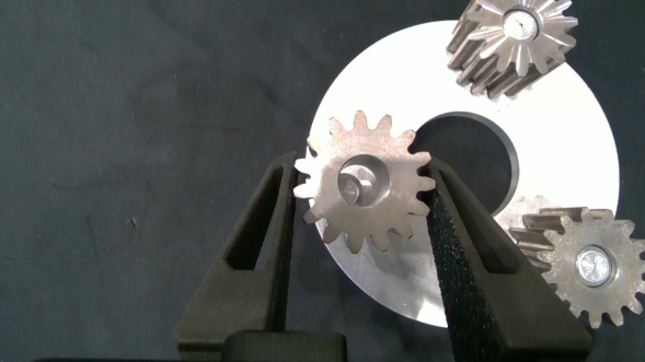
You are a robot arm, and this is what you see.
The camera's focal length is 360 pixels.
point column 335, row 234 distance to camera (millimeters) = 103
point column 330, row 256 observed depth (millimeters) = 160
point column 549, row 21 distance from lens (millimeters) = 128
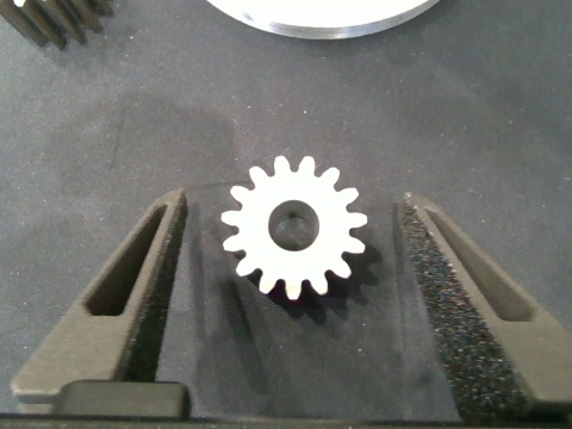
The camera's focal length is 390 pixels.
point column 24, row 224 distance to camera (millimeters) = 132
point column 567, row 386 observed depth (millimeters) = 68
point column 347, row 55 distance from lens (millimeters) = 147
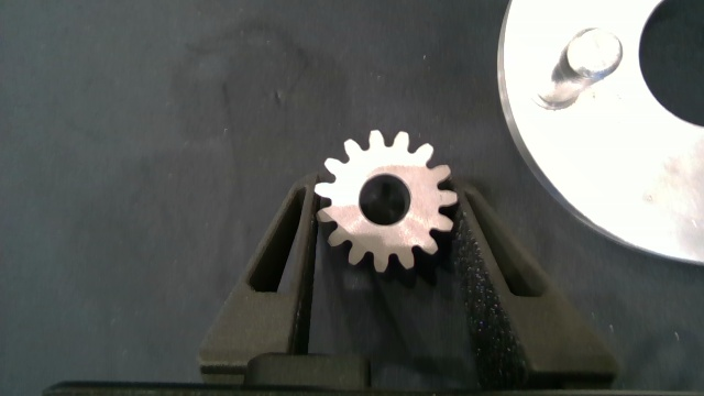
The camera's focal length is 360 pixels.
point column 550, row 288 distance to camera (millimeters) = 77
point column 57, row 330 observed depth (millimeters) = 137
point column 230, row 56 distance from lens (millimeters) = 138
